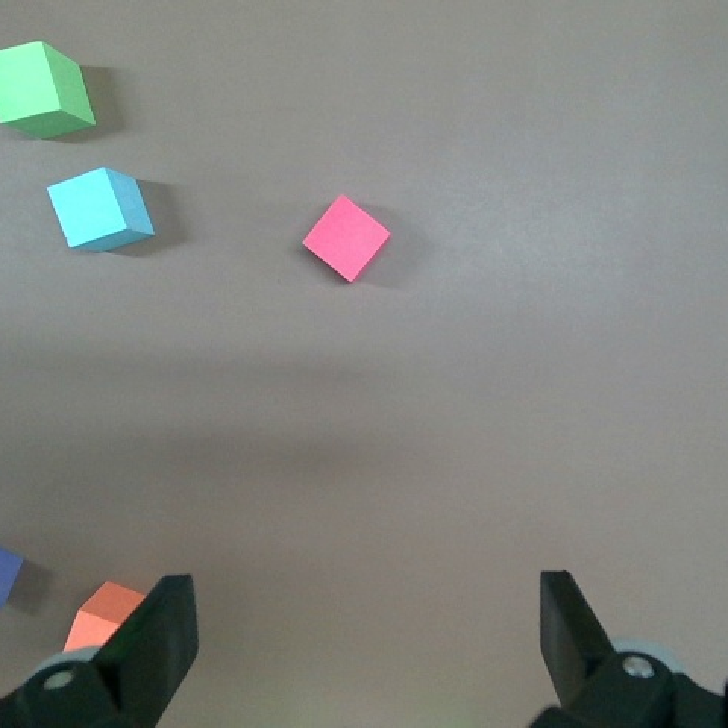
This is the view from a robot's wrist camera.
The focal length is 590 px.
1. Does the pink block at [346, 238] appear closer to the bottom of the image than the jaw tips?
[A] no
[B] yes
[A]
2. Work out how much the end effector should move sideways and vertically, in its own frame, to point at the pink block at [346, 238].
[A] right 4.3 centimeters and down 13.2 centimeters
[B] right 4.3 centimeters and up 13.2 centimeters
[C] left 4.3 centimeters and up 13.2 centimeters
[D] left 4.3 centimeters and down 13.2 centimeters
[C]
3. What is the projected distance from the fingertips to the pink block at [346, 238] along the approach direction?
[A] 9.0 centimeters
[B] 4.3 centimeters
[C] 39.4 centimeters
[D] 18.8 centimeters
[C]
